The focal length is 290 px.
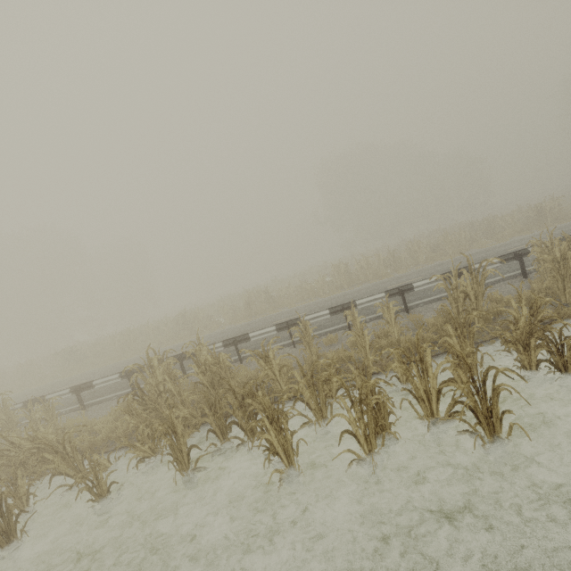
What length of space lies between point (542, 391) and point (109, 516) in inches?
335

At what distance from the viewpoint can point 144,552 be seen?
4.59 m

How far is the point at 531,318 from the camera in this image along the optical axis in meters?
5.26

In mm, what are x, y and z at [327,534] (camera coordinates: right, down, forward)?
(583, 3432, 3930)

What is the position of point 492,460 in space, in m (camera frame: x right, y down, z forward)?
(3.09, 2.61, 4.25)

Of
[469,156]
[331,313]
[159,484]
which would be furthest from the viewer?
[469,156]

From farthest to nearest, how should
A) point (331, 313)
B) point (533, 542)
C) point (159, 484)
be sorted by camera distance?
point (331, 313)
point (159, 484)
point (533, 542)

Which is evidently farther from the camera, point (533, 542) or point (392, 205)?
point (392, 205)

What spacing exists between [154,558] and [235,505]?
1.33m

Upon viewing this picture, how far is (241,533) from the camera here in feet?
14.3

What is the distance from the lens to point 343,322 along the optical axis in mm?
10594

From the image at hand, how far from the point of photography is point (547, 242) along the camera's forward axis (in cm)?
795

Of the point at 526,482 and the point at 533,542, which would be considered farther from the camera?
the point at 526,482

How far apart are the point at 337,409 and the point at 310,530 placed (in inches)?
103

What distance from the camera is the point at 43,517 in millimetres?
6320

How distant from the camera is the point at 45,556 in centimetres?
518

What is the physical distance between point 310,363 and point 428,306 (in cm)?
500

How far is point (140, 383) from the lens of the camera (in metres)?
11.2

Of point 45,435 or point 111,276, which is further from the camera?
point 111,276

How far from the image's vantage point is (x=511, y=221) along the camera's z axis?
65.6 ft

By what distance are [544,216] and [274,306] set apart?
19141mm
